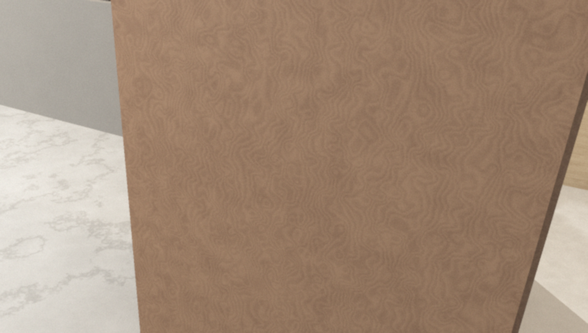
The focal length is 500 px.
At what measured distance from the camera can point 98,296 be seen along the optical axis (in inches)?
22.90

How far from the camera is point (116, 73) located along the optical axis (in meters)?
0.334

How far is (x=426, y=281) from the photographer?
263mm

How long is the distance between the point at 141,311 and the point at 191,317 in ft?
0.159

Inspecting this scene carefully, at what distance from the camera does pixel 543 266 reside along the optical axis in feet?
6.765

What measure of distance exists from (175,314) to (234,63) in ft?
0.644

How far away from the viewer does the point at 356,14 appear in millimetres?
231

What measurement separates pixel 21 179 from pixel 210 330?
63.9cm

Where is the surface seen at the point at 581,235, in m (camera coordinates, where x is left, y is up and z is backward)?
(-1.325, -0.318, -2.315)

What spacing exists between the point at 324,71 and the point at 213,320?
0.648 feet

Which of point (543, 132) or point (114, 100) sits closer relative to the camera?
point (543, 132)

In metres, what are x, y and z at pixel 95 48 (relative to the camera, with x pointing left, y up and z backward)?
(0.132, 0.079, -0.334)

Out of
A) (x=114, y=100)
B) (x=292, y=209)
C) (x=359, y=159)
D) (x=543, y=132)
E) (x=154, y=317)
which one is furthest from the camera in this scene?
(x=154, y=317)

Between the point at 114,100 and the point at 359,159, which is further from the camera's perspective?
the point at 114,100

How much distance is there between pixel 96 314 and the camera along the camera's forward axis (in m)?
0.554

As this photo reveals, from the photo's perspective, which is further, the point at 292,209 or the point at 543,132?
the point at 292,209

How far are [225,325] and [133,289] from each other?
0.292 meters

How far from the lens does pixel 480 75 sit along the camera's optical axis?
8.52 inches

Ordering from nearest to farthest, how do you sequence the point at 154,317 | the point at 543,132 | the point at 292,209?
the point at 543,132, the point at 292,209, the point at 154,317

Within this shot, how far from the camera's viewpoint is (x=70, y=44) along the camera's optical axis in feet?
1.127

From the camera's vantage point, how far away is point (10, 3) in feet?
1.168

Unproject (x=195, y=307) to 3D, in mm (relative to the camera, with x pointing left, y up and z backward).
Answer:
(69, -99, -352)

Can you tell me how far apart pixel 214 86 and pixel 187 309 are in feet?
0.553
